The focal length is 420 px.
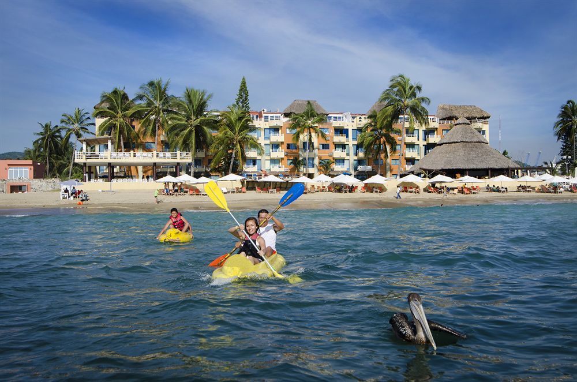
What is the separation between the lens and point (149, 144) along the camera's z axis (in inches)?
2179

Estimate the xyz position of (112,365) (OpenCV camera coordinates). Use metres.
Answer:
(-2.25, 2.23, 5.38)

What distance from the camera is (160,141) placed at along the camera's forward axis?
54.6 metres

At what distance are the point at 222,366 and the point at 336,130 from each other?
55.9m

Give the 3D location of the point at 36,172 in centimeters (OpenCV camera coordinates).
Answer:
(-3298, -238, 5528)

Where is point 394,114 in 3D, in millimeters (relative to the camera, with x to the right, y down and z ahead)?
(12885, -9253, 51094)

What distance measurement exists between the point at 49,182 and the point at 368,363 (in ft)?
175

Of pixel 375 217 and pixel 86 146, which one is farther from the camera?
pixel 86 146

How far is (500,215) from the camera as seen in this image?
2591cm

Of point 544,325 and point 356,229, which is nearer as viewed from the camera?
point 544,325

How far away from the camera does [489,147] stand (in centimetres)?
5216

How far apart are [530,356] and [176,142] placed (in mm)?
45372

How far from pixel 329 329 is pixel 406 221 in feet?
57.5

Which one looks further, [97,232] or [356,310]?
[97,232]

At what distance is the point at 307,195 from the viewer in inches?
1513

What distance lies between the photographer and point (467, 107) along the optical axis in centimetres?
6400

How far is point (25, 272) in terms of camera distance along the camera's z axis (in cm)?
1088

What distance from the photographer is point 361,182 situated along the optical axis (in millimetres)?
41375

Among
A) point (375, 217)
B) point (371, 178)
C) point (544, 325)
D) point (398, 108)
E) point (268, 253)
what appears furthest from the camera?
point (398, 108)

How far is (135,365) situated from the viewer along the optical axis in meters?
5.39

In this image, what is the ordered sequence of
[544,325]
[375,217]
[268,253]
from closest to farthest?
[544,325] < [268,253] < [375,217]

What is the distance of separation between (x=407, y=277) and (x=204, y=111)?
4332 cm

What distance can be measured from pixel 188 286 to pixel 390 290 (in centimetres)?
436
